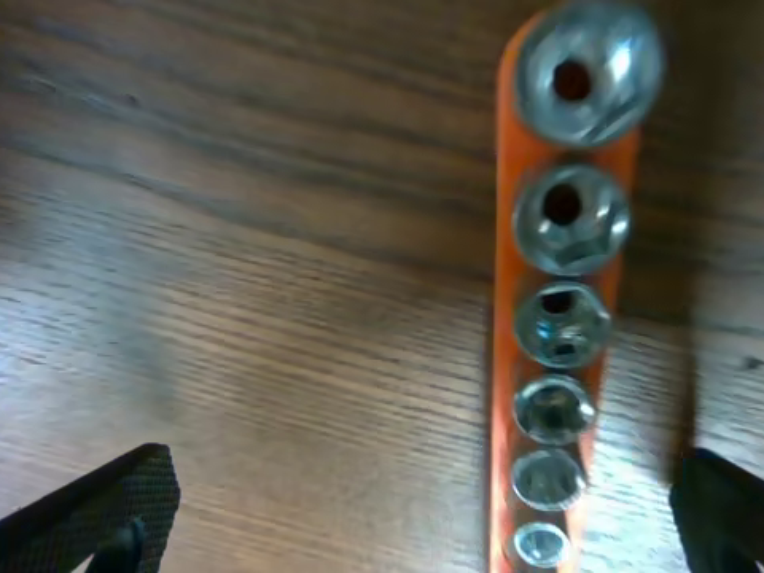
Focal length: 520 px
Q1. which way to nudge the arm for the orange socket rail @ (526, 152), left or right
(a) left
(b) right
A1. (b) right

